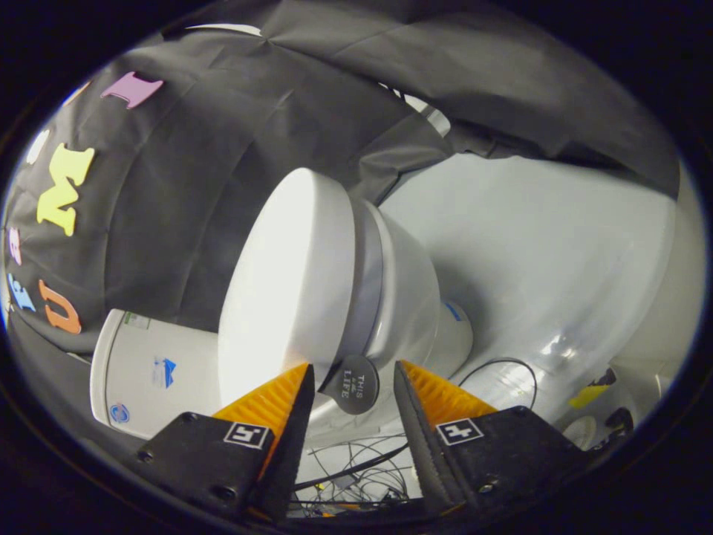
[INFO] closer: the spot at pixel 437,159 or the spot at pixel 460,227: the spot at pixel 460,227
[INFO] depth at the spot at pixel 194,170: 69.6 centimeters
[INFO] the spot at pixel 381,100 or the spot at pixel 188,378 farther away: the spot at pixel 381,100
